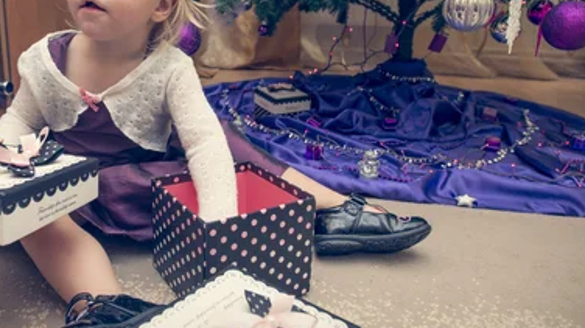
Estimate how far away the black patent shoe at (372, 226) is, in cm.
93.1
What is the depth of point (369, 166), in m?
1.28
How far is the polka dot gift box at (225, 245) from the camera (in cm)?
77.2
